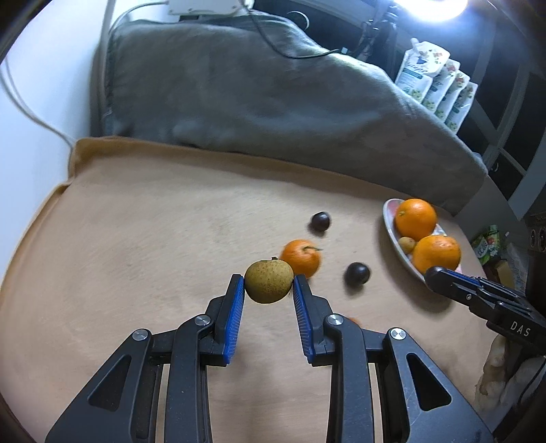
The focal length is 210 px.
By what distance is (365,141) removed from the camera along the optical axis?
0.859 ft

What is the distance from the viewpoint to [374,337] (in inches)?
2.75

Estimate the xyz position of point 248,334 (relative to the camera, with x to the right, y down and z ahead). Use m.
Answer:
(-0.015, 0.082, 0.144)

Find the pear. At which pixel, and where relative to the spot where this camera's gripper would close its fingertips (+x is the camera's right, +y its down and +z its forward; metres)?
(269, 281), offset (0.000, -0.004, -0.016)

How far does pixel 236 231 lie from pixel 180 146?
0.15 meters

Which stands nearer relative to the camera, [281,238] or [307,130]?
[281,238]

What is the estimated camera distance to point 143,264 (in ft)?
0.51

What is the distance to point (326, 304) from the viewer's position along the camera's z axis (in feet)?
0.30

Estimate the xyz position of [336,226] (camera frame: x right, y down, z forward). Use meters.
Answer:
(0.085, 0.000, 0.254)

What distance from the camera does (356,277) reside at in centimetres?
19.0

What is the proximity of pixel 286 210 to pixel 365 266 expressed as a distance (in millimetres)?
112

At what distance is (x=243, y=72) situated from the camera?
0.643 feet

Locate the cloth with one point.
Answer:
(137, 239)

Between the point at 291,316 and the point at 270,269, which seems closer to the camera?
the point at 270,269

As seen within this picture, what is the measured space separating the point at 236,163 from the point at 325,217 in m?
0.14

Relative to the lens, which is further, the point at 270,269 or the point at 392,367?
the point at 270,269

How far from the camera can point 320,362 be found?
67 mm

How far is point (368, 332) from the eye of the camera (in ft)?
0.24
